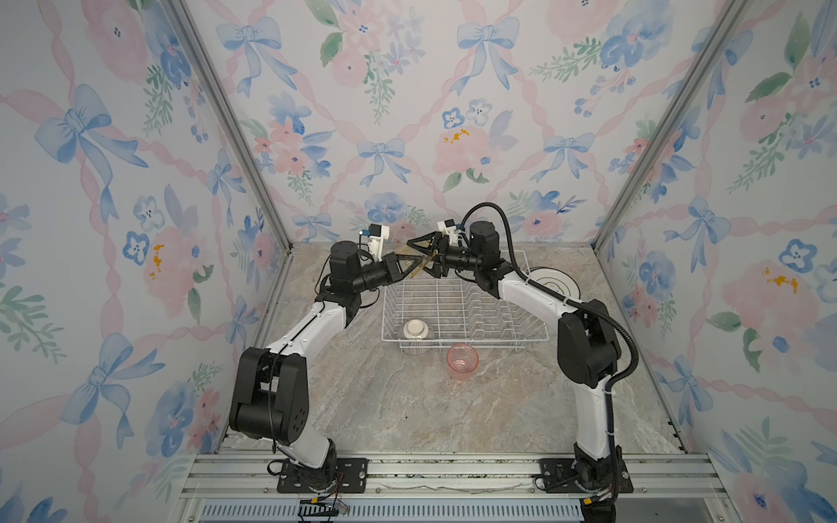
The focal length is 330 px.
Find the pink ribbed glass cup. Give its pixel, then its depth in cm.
(464, 360), 92.9 cm
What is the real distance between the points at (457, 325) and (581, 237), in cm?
63.6
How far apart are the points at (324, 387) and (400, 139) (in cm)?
74.0
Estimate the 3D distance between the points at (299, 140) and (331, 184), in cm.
16.3
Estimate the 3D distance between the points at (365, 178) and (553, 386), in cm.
84.1
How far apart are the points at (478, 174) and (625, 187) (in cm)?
48.1
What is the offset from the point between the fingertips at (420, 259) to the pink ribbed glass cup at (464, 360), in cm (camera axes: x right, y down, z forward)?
12.7, 28.2, 12.0
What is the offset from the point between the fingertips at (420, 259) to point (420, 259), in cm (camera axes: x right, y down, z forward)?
0.2, 0.1, -1.1
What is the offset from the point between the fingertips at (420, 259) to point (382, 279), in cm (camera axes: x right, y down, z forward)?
-8.6, 5.0, -6.4
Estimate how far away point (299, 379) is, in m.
0.459
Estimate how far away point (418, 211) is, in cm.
115.6
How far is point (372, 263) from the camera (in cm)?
72.7
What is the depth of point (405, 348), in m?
0.920
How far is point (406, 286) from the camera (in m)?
1.093
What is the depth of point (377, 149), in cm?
97.7
